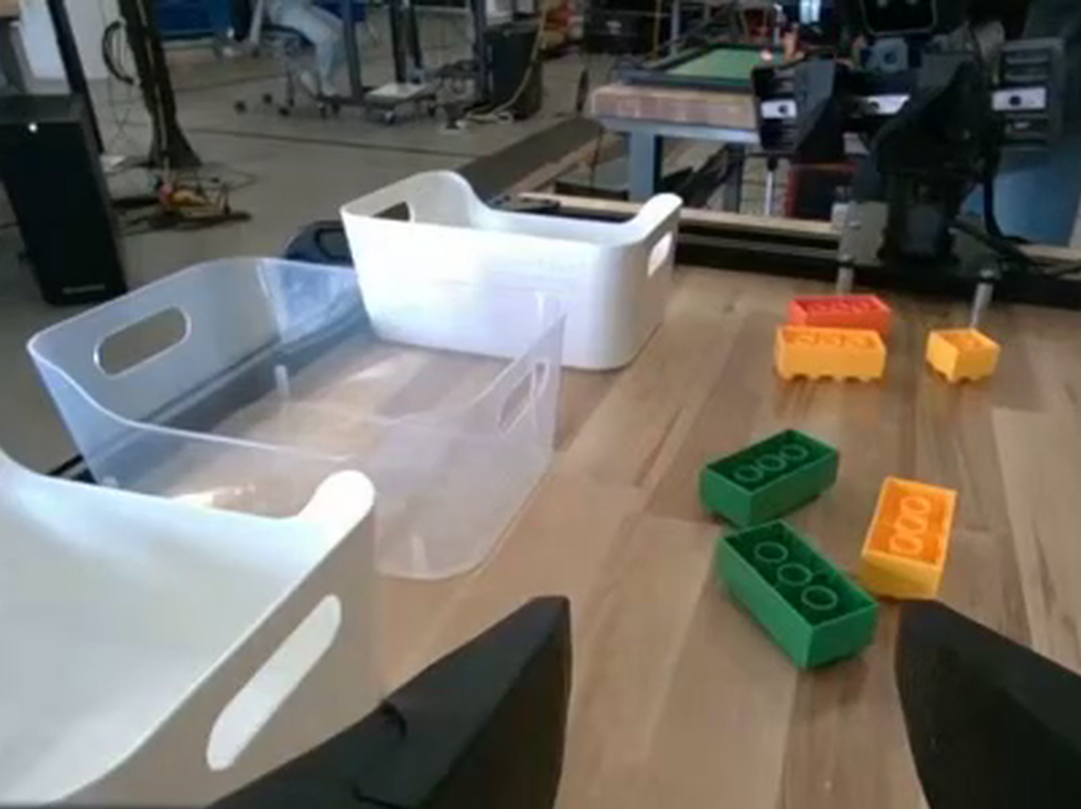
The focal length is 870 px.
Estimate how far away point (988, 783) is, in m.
0.083
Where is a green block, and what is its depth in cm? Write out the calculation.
Pixel: (816, 614)
Edge pixels: (735, 533), (855, 653)
Size in the image = sqrt((855 - 735)^2 + (653 - 533)^2) = 170 px
True size ≈ 6.8 cm
Depth = focal length * true size / size in the image = 870 * 6.8 / 170 = 34.8 cm
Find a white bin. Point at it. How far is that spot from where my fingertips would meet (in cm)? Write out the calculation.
Where the fingertips would meet: at (751, 644), depth ≈ 11.0 cm
White bin: at (595, 264), depth ≈ 50.1 cm
Forward = object depth - fingertip depth = 50.1 - 11.0 = 39.1 cm
Right of the fingertips ≈ -5.3 cm
Down from the fingertips ≈ -15.0 cm
Straight-line distance = sqrt(forward^2 + right^2 + down^2) = sqrt(39.1^2 + (-5.3)^2 + (-15.0)^2) = 42.2 cm
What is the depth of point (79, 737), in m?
0.276
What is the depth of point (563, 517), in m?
0.402
